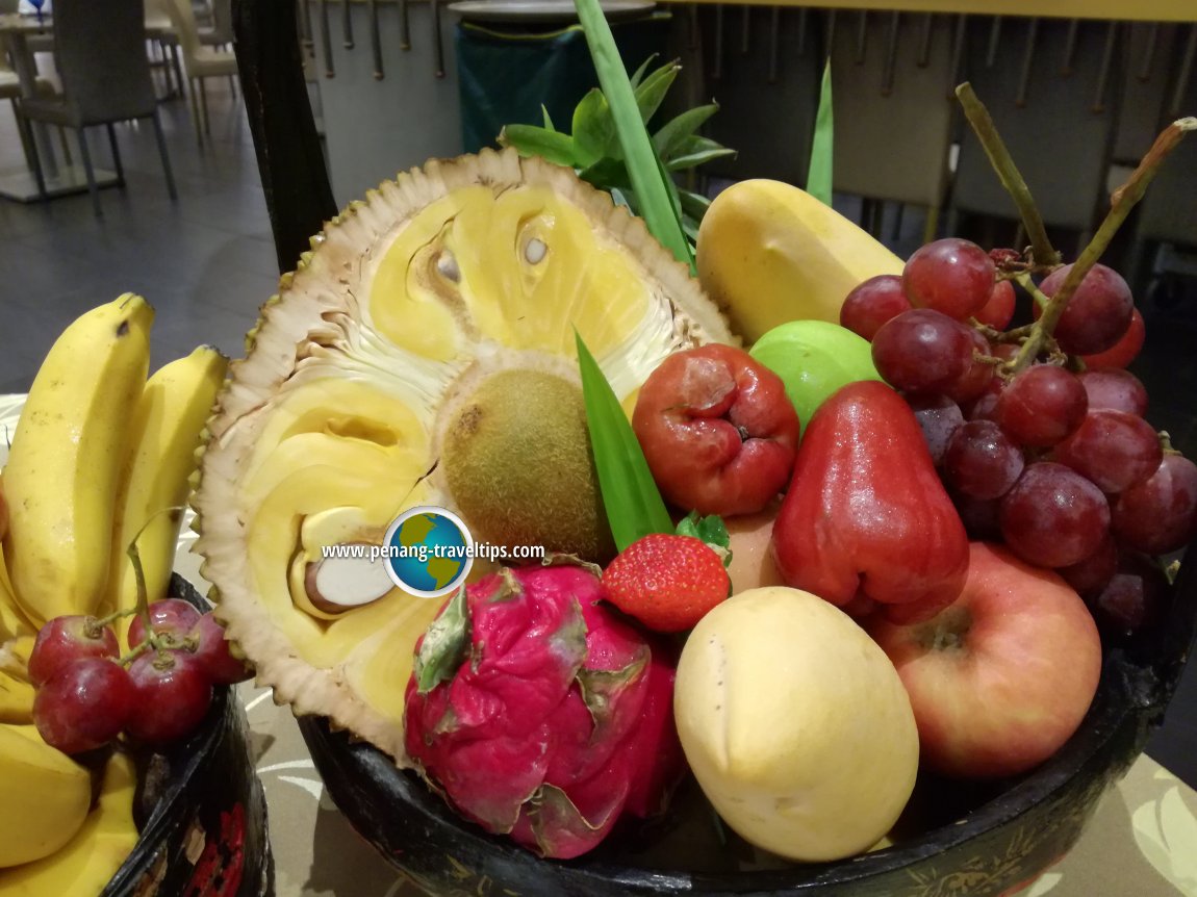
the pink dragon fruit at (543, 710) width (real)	87 millimeters
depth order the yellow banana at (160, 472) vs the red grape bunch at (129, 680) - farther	the yellow banana
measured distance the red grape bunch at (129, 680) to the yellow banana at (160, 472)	132 millimeters
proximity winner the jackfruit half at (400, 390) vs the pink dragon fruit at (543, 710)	the pink dragon fruit
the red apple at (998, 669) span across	77 millimeters
